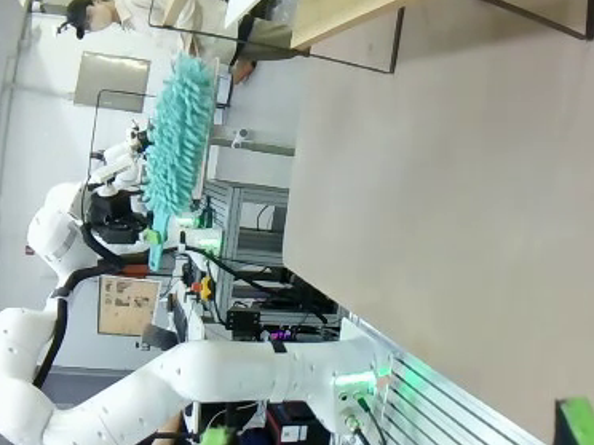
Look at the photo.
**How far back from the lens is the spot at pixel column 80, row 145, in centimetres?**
Approx. 551.6 cm

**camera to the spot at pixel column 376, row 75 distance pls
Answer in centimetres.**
Approx. 89.3 cm

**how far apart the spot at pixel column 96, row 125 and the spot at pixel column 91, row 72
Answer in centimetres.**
Approx. 53.2 cm

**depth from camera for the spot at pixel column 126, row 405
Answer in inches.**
Approx. 38.3 in

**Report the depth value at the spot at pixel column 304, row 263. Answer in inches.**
Approx. 44.0 in

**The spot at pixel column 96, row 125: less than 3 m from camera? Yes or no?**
No

